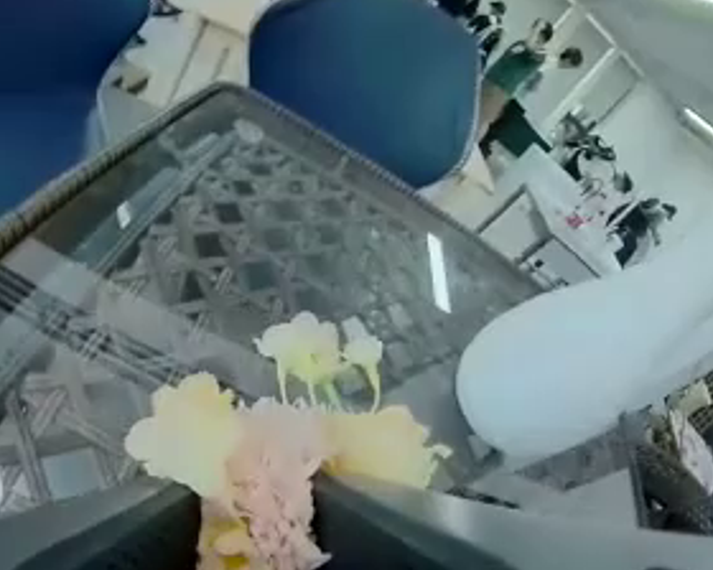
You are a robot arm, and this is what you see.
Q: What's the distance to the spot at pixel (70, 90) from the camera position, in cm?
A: 45.5 centimetres
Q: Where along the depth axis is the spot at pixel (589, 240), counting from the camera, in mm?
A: 1734 millimetres
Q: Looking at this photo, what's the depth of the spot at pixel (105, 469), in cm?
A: 12.7 centimetres
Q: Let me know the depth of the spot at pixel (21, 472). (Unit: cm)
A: 10.3 centimetres
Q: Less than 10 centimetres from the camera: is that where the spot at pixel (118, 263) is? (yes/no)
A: no
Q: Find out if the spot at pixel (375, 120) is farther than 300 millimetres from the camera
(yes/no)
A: yes
